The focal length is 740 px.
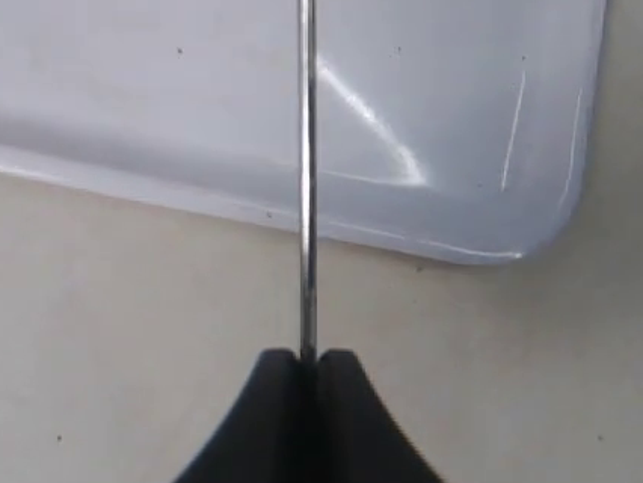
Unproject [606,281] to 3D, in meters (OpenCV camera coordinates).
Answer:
(0.087, 0.012, 0.231)

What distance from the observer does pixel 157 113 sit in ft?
0.656

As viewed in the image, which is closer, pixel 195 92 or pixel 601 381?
pixel 195 92

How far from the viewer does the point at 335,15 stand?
0.216 m

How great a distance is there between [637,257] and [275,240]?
114 millimetres

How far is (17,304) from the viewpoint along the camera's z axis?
190 millimetres

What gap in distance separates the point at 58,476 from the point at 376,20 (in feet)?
0.500

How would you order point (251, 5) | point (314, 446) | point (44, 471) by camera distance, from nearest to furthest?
point (314, 446)
point (44, 471)
point (251, 5)

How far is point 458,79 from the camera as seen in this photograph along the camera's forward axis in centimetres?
22.4

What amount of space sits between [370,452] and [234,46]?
0.147 meters

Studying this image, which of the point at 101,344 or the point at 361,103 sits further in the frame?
the point at 361,103

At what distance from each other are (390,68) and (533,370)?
9.8 cm

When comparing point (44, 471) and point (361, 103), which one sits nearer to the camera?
point (44, 471)

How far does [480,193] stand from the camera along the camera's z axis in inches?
8.69

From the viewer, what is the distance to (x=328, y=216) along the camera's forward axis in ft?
0.669

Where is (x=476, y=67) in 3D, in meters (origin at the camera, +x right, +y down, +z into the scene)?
(0.047, -0.053, 0.226)

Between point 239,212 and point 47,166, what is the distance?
0.163 ft

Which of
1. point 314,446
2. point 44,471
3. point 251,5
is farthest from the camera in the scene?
point 251,5

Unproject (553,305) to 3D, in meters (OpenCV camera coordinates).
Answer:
(0.069, 0.019, 0.226)

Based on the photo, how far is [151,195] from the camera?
0.629ft

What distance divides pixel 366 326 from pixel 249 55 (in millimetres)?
84

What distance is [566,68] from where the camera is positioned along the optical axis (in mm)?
232

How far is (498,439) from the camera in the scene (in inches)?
8.60
